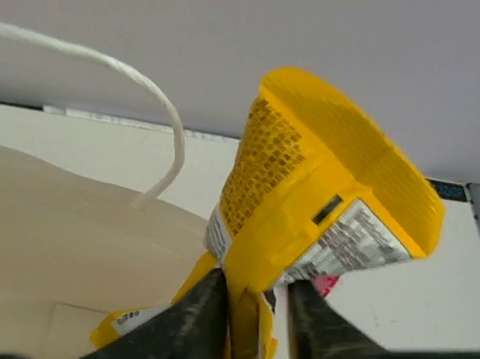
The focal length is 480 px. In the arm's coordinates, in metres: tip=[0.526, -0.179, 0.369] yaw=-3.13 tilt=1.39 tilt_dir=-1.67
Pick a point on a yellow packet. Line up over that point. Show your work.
Yellow packet: pixel (322, 197)
Where the gripper would land: (256, 280)
Error right in the picture ≈ -0.006 m (as if seen from straight overhead; perspective puts the point's pixel right of the landing spot)
Error up in the picture ≈ 0.007 m
Picture right, in the arm's axes = (cos(yaw), sin(yaw)) = (cos(-3.13), sin(-3.13)) = (-1.000, -0.012)
Picture up, in the arm's axes = (-sin(yaw), cos(yaw)) = (0.012, -1.000)
Move = error right · picture right + error up · picture up = -0.006 · (-1.000, -0.012) + 0.007 · (0.012, -1.000) = (0.006, -0.007) m
Target = tip + move = (0.526, -0.179) + (0.006, -0.007) = (0.532, -0.186) m
Distance to move = √(0.006² + (-0.007)²) = 0.009 m
Lined up before moving (within 0.02 m)? 0.009 < 0.02, so yes
